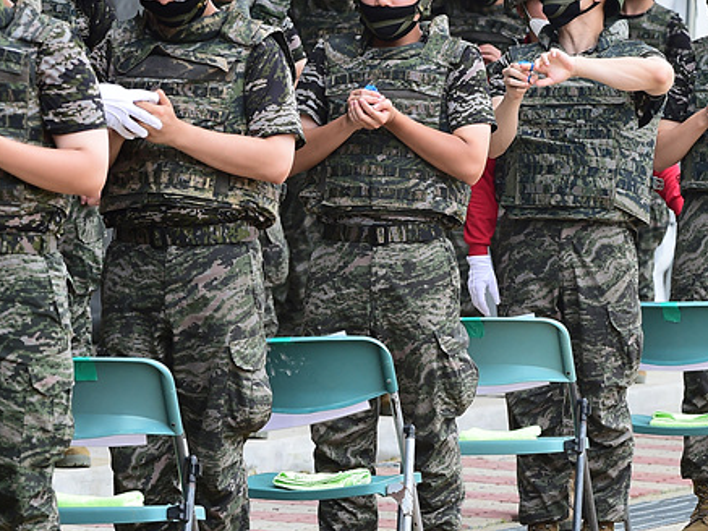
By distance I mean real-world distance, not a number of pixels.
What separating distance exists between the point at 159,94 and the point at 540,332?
2966 millimetres

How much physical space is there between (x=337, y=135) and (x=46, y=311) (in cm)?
283

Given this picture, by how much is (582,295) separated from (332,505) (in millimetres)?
2316

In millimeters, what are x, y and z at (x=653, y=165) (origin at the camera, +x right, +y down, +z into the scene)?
(1091, -363, 16638)

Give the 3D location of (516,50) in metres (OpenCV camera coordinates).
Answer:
(0.57, -0.75, 15.96)

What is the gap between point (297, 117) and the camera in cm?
1274

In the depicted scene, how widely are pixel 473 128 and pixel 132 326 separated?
1.77 m

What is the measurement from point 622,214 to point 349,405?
2748mm

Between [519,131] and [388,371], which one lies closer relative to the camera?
[388,371]

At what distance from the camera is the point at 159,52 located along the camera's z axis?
1264 cm

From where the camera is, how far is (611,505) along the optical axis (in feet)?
53.2

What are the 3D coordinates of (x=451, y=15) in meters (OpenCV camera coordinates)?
(0.45, -1.17, 21.29)

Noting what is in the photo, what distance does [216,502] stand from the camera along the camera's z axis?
12.7 m

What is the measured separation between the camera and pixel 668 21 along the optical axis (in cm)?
1978

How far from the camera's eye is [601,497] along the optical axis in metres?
16.1

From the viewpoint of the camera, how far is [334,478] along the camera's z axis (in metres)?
13.3

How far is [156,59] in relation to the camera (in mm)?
12629

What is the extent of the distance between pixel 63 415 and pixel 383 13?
10.4 feet

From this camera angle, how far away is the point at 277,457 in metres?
20.0

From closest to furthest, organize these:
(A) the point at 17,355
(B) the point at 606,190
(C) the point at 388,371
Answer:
(A) the point at 17,355
(C) the point at 388,371
(B) the point at 606,190

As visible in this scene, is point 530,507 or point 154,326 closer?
point 154,326

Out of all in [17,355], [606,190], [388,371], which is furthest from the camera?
[606,190]

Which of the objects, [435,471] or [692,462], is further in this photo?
[692,462]
